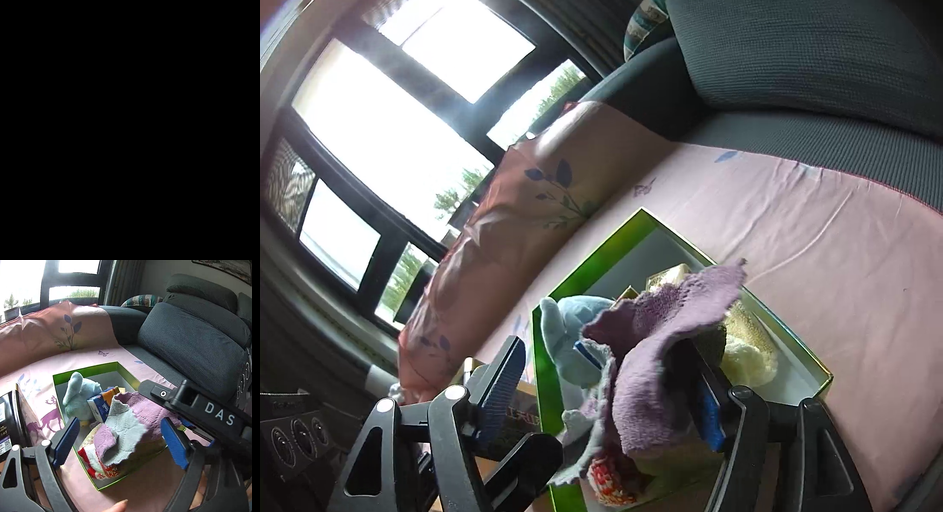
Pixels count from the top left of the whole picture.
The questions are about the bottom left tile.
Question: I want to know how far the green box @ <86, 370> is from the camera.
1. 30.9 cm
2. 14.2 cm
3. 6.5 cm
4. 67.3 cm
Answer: 1

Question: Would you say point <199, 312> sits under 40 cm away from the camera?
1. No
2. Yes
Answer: 1

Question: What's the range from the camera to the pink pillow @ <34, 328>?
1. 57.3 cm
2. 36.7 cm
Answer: 2

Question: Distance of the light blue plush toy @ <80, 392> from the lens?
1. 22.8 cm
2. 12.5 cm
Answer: 1

